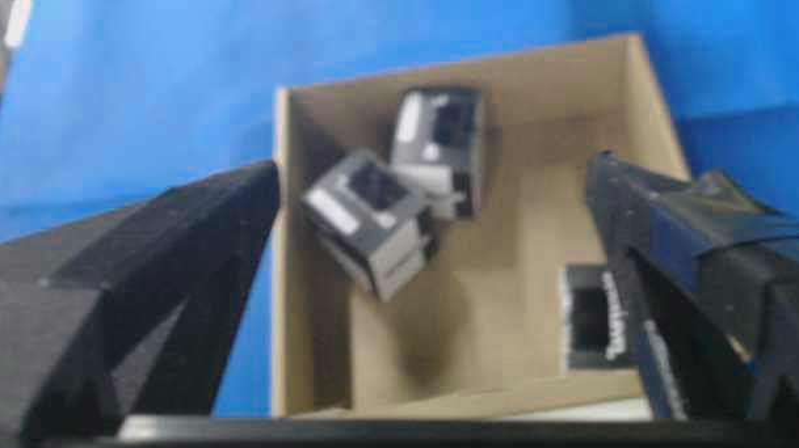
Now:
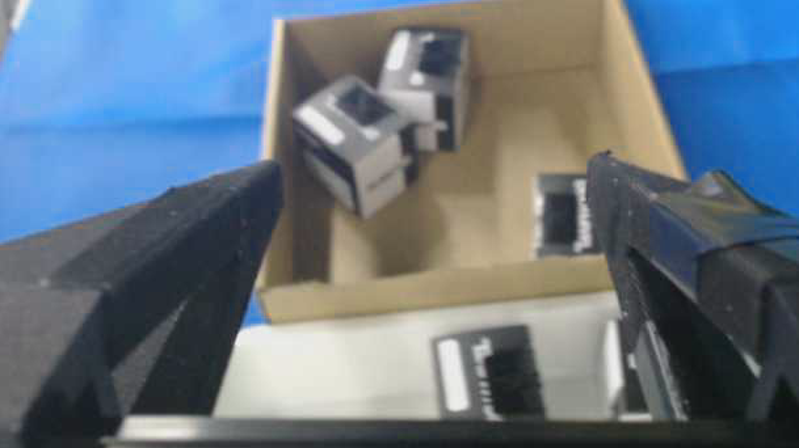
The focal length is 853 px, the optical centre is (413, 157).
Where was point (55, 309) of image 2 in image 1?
on the gripper
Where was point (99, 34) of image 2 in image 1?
[93, 89]
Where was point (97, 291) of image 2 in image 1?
on the gripper
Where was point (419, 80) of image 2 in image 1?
[433, 154]
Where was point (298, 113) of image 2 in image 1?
[308, 197]
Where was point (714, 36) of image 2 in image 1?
[741, 72]
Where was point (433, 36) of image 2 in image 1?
[446, 99]
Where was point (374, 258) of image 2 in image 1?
[395, 344]
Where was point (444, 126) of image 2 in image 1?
[461, 197]
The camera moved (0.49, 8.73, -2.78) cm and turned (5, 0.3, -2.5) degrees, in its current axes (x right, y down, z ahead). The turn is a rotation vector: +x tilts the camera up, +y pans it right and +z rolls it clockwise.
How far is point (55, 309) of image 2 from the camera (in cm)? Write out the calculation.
Match in image 1: it moves with the camera, so can't triangulate
Estimated depth ≈ 8.3 cm
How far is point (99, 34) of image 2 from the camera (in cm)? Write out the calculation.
Match in image 1: (93, 89)
Lens distortion: small
Without the rotation = (93, 89) rotated by (-5, -0.3, 2.5) degrees = (91, 150)
Parallax in y = 150 - 34 = 116 px
Pixels from centre = 150 - 157 = -7 px
Depth = (focal length * move down - pixels from centre * move ahead) / parallax = (853 * 8.73 - (-7) * (-2.78)) / 116 = (7446.69 - 19.46) / 116 = 7427.23 / 116 = 64.0 cm
